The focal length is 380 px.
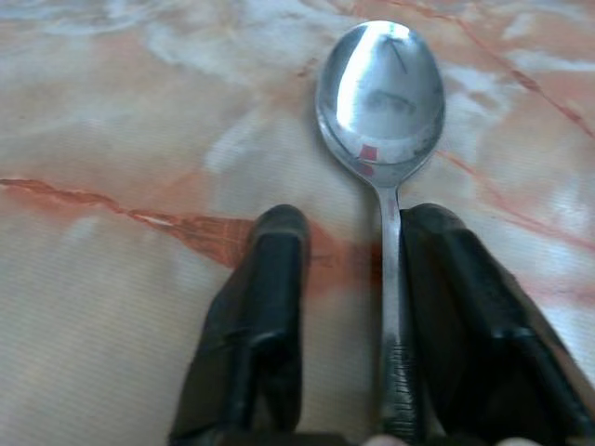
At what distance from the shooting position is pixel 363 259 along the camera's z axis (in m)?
0.098

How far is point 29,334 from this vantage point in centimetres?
9.0

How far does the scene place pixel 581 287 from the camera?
0.306 feet

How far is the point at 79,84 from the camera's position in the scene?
5.77 inches

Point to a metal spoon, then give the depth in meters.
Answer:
(380, 94), 0.128 meters

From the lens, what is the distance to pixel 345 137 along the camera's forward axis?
0.412ft

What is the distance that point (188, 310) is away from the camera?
0.300ft

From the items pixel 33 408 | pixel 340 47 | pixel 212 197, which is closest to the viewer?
pixel 33 408

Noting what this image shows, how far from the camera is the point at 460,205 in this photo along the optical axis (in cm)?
10.7

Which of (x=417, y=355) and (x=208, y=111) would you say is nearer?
(x=417, y=355)

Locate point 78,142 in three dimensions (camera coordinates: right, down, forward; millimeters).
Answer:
(-76, -28, 128)

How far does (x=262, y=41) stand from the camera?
15.9cm

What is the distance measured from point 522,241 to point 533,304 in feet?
0.111

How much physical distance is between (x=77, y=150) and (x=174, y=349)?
8.1cm

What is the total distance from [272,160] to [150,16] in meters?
0.112

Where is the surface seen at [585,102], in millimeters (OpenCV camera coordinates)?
(102, -43, 132)

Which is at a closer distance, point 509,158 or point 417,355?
point 417,355

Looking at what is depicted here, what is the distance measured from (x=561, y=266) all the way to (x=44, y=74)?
7.65 inches
